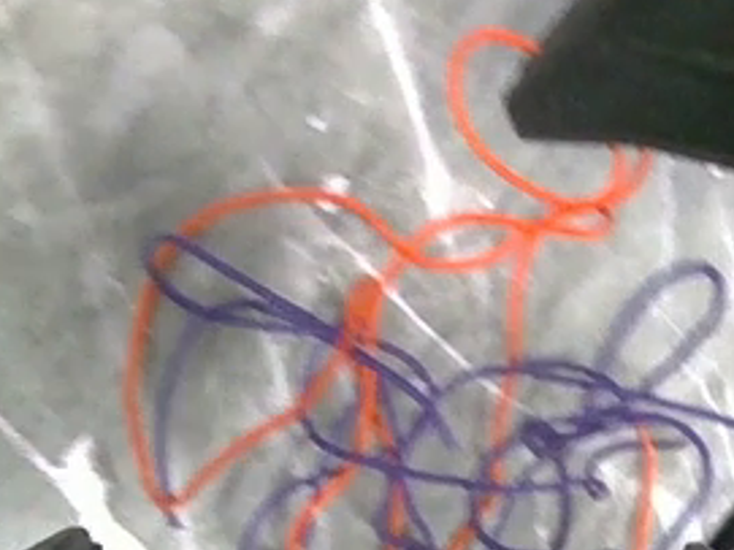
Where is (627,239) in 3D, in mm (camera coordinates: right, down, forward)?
(65, -8, 293)

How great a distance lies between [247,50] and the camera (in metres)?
0.258

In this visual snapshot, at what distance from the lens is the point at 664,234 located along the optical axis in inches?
11.69

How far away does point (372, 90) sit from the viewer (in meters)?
0.268

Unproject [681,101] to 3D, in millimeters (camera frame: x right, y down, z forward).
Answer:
(57, -31, 216)

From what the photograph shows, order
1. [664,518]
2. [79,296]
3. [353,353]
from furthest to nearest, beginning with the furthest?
[664,518] > [353,353] > [79,296]

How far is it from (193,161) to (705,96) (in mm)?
105

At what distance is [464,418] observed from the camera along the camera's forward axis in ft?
0.896

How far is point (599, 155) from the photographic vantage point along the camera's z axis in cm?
29.1

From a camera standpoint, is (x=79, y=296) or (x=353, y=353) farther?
(x=353, y=353)

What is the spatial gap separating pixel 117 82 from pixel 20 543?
95mm

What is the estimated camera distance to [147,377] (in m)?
0.246

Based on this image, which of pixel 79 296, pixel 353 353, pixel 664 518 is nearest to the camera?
pixel 79 296

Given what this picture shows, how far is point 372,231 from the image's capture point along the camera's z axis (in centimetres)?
26.7

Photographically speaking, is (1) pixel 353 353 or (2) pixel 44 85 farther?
(1) pixel 353 353

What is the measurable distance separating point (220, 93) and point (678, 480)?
0.149 m

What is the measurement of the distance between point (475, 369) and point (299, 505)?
0.053 metres

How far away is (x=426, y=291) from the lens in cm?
27.1

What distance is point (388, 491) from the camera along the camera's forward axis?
10.43 inches

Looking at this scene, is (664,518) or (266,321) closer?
(266,321)

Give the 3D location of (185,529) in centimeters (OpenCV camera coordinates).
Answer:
(-3.8, 5.4, 24.7)

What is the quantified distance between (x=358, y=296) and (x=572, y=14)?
0.081 meters

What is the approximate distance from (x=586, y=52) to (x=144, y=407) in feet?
0.371
